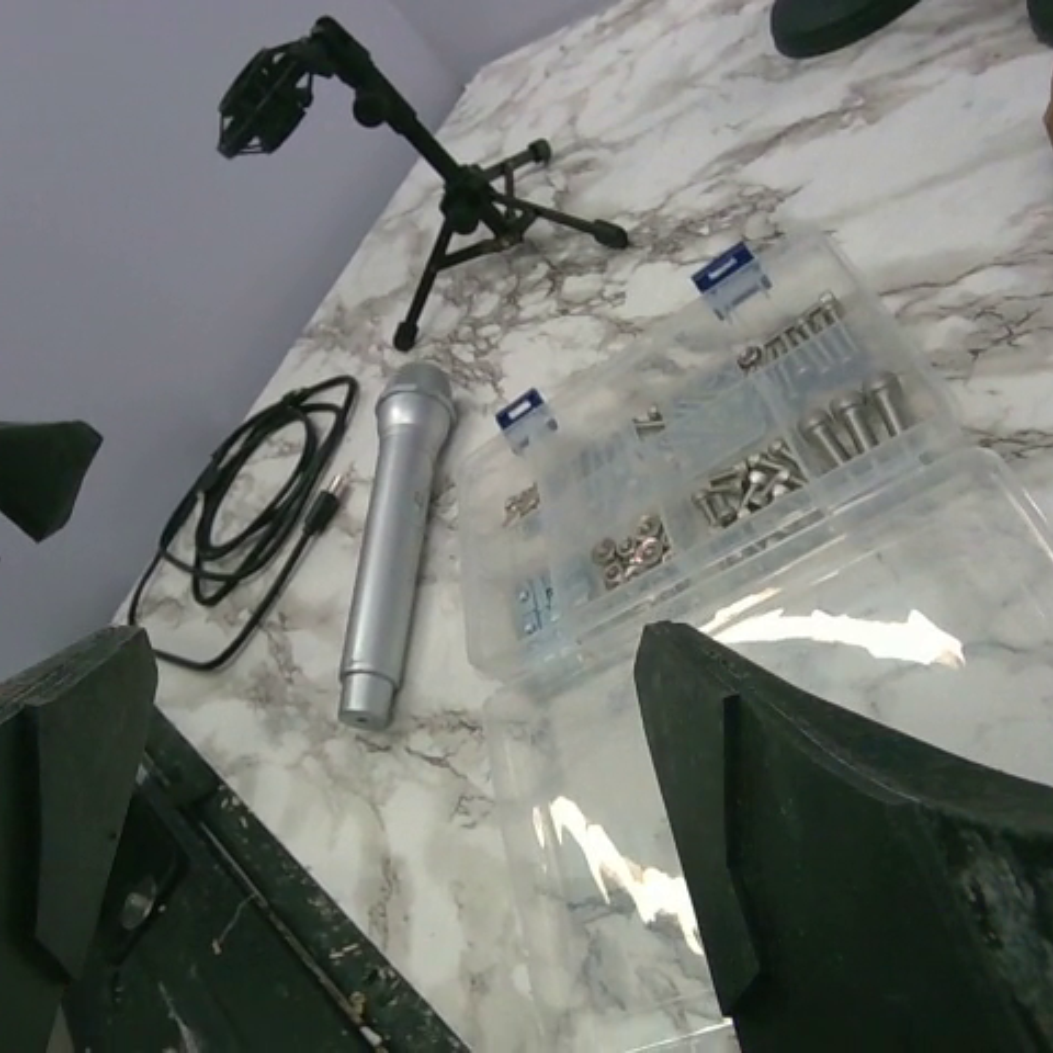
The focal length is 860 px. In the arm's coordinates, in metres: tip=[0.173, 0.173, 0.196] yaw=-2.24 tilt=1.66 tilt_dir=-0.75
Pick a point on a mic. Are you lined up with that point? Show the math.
Mic: at (415, 415)
Going straight down, the gripper lands at: (835, 947)
Error right in the image ≈ -0.124 m
Error up in the image ≈ 0.329 m
Image right, in the arm's axes = (cos(yaw), sin(yaw)) = (cos(-2.24), sin(-2.24)) = (-0.620, -0.784)
Image up, in the arm's axes = (-sin(yaw), cos(yaw)) = (0.784, -0.620)
Move = error right × image right + error up × image up = -0.124 × (-0.620, -0.784) + 0.329 × (0.784, -0.620) = (0.335, -0.107) m
Goal = tip + move = (0.173, 0.173) + (0.335, -0.107) = (0.508, 0.066) m
Length of the move = √(0.335² + (-0.107)²) = 0.352 m
Lined up (within 0.02 m)? 0.352 ≥ 0.02, so no
